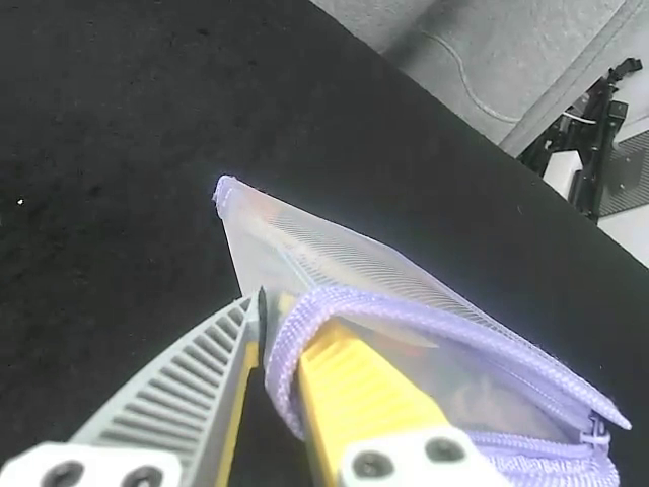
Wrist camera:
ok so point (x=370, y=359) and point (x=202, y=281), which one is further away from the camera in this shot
point (x=202, y=281)
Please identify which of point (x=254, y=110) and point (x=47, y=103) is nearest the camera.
point (x=47, y=103)
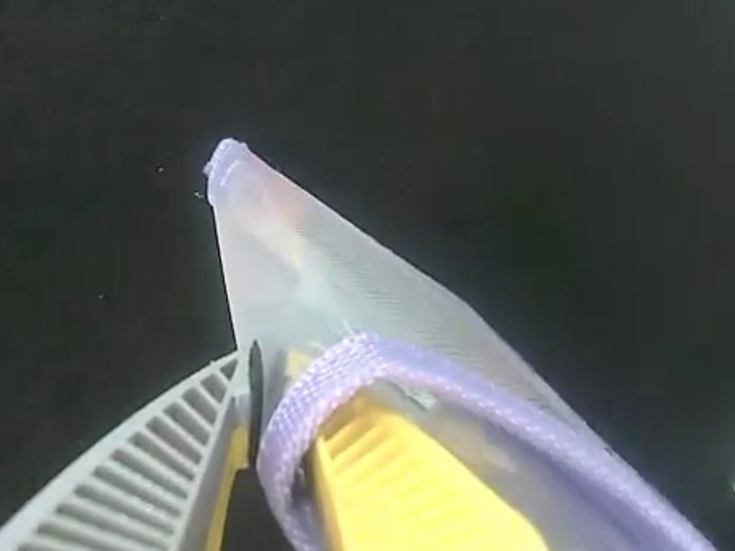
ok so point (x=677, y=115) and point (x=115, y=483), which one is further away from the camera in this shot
point (x=677, y=115)
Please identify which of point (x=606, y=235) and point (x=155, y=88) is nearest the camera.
point (x=155, y=88)
